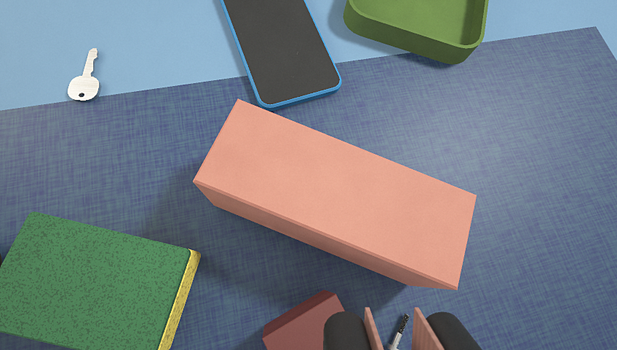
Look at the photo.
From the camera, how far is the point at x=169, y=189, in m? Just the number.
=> 0.214
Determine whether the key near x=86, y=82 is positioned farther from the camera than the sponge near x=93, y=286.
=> Yes
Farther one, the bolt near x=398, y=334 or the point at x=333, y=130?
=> point at x=333, y=130
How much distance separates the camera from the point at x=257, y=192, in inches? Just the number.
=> 6.2
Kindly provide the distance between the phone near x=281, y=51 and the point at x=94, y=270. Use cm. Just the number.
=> 19.7
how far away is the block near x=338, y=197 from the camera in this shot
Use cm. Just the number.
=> 16.1
